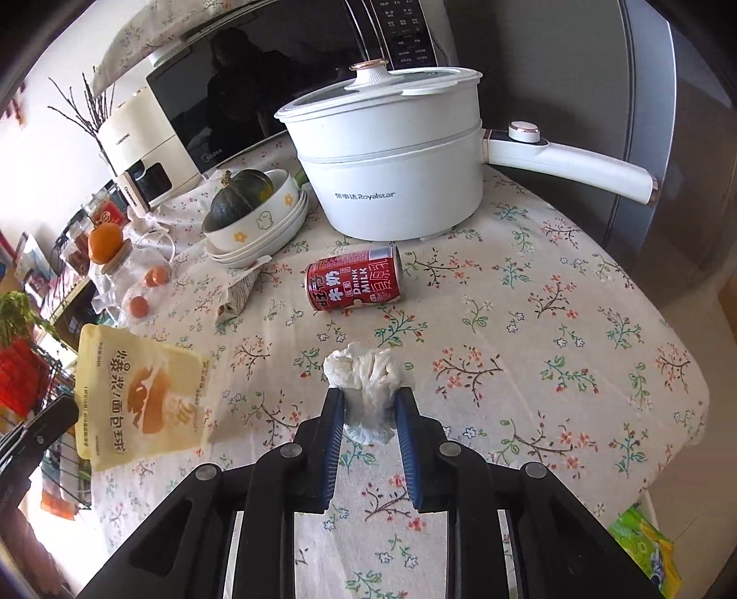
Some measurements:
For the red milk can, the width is 1.9 inches.
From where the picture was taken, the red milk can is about 9.5 inches away.
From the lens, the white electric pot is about 9.0 inches away.
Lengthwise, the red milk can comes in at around 3.4 inches.
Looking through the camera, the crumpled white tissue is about 4.4 inches away.
